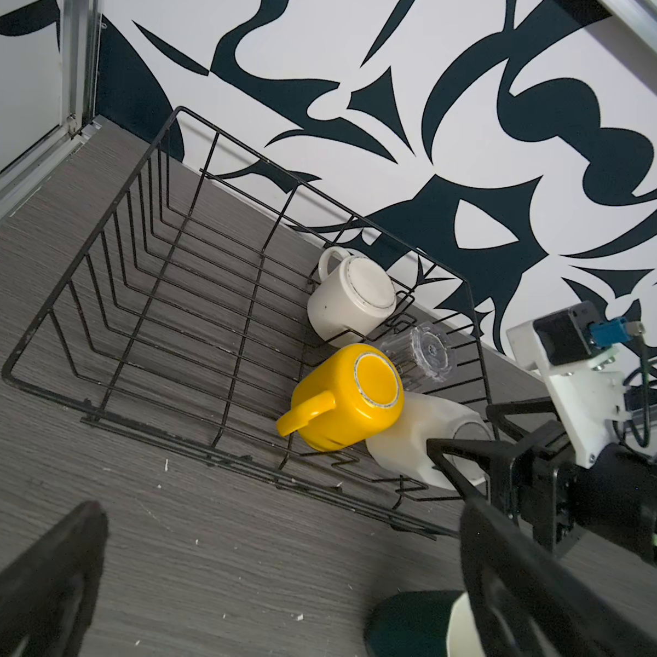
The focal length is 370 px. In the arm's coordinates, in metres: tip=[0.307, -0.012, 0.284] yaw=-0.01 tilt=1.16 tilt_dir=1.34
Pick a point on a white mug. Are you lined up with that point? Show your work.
White mug: at (355, 297)
Going straight down, the gripper lands at: (124, 578)
Gap right in the image ≈ 0.177 m
Gap up in the image ≈ 0.245 m
Image right, in the arm's axes = (cos(yaw), sin(yaw)) = (cos(-0.01), sin(-0.01)) = (1.000, -0.010)
Image up, in the arm's axes = (-sin(yaw), cos(yaw)) = (0.010, 1.000)
Move = gap right × image right + gap up × image up = 0.177 × (1.000, -0.010) + 0.245 × (0.010, 1.000) = (0.179, 0.243) m
Goal = tip + move = (0.307, -0.012) + (0.179, 0.243) = (0.486, 0.231) m
Length of the move = √(0.179² + 0.243²) = 0.302 m
Lined up (within 0.02 m)? 0.302 ≥ 0.02, so no
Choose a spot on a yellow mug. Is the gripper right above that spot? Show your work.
Yellow mug: at (347, 402)
Going straight down, the gripper lands at: (124, 578)
Gap right in the image ≈ 0.142 m
Gap up in the image ≈ 0.116 m
Image right, in the arm's axes = (cos(yaw), sin(yaw)) = (cos(-0.01), sin(-0.01)) = (1.000, -0.010)
Image up, in the arm's axes = (-sin(yaw), cos(yaw)) = (0.010, 1.000)
Move = gap right × image right + gap up × image up = 0.142 × (1.000, -0.010) + 0.116 × (0.010, 1.000) = (0.143, 0.115) m
Goal = tip + move = (0.307, -0.012) + (0.143, 0.115) = (0.450, 0.103) m
Length of the move = √(0.143² + 0.115²) = 0.184 m
Lined up (within 0.02 m)? 0.184 ≥ 0.02, so no
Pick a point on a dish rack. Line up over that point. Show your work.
Dish rack: at (176, 345)
Going straight down, the gripper lands at: (124, 578)
Gap right in the image ≈ 0.007 m
Gap up in the image ≈ 0.195 m
Image right, in the arm's axes = (cos(yaw), sin(yaw)) = (cos(-0.01), sin(-0.01)) = (1.000, -0.010)
Image up, in the arm's axes = (-sin(yaw), cos(yaw)) = (0.010, 1.000)
Move = gap right × image right + gap up × image up = 0.007 × (1.000, -0.010) + 0.195 × (0.010, 1.000) = (0.009, 0.195) m
Goal = tip + move = (0.307, -0.012) + (0.009, 0.195) = (0.316, 0.183) m
Length of the move = √(0.009² + 0.195²) = 0.195 m
Lined up to begin with (within 0.02 m)? 0.195 ≥ 0.02, so no
